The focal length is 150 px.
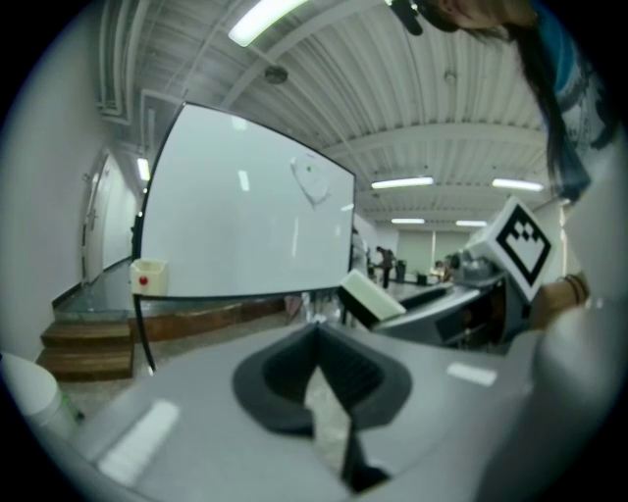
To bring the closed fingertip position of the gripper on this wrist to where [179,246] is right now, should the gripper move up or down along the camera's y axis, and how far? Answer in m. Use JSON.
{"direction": "up", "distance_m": 0.070}

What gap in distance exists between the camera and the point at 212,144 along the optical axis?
0.513 metres

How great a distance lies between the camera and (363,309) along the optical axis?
0.137 m

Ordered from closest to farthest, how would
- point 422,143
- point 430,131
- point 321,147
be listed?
point 430,131, point 422,143, point 321,147

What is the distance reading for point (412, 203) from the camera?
4080 millimetres

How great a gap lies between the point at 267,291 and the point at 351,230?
0.754 meters

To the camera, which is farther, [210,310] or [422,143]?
[422,143]

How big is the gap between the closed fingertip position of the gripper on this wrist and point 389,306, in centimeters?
6.5

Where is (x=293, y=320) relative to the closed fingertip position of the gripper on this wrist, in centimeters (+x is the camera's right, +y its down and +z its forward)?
(-34.0, 101.9, 203.6)

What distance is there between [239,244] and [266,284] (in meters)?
0.240

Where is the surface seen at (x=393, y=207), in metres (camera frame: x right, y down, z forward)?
(2.711, -1.502, 4.663)

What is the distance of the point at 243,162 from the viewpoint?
24.18 inches

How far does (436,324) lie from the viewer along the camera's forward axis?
0.087 m

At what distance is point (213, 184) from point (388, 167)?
3.201 meters

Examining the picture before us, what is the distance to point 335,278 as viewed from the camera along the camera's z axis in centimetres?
103.4

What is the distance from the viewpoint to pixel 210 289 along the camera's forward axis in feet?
1.837

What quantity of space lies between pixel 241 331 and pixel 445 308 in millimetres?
2135

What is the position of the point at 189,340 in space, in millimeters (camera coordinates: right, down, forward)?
(-1411, 1015, 1213)

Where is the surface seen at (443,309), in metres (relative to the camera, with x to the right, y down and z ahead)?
(0.094, 0.043, 0.085)

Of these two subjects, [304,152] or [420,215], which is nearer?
[304,152]

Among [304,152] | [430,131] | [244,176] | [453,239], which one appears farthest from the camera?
[453,239]

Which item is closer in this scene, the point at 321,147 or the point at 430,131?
the point at 430,131

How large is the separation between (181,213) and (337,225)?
34.92 inches

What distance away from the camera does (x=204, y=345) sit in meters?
1.231

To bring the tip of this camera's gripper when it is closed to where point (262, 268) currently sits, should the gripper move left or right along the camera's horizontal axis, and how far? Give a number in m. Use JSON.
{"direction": "left", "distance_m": 0.270}

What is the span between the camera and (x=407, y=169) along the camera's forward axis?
2538 millimetres

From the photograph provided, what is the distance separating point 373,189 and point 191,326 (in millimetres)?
4650
